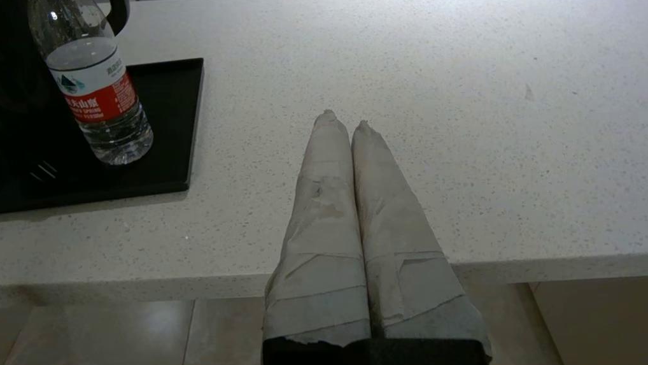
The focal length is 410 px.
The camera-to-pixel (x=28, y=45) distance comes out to 15.0 inches.
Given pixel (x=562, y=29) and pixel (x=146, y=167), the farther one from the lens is pixel (x=562, y=29).
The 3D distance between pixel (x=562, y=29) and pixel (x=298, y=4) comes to 16.9 inches.
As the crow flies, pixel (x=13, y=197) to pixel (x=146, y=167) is 5.2 inches.
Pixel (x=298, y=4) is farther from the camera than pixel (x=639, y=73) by 6.9 inches.
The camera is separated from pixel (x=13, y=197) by 16.1 inches.
